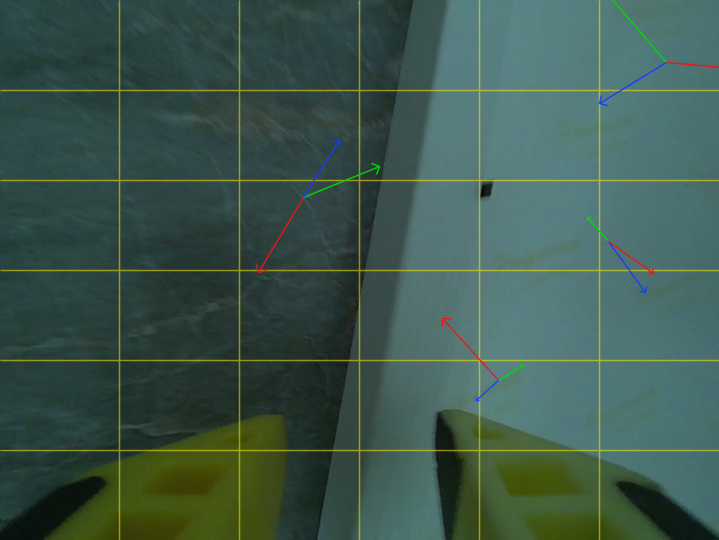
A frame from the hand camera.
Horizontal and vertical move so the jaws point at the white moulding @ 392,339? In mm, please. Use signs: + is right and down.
(+8, -11)

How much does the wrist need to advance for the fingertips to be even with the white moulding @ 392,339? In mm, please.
19

